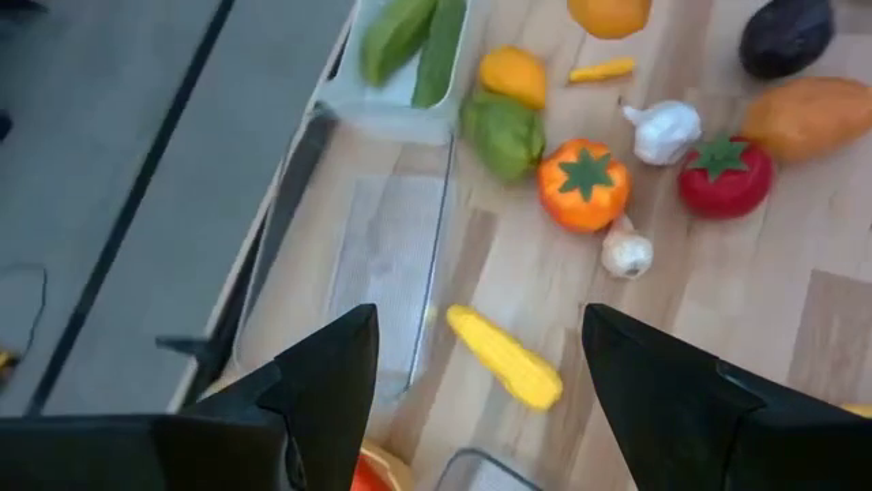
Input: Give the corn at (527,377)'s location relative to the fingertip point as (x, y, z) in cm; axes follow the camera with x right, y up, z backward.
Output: (6.3, -8.5, -25.5)
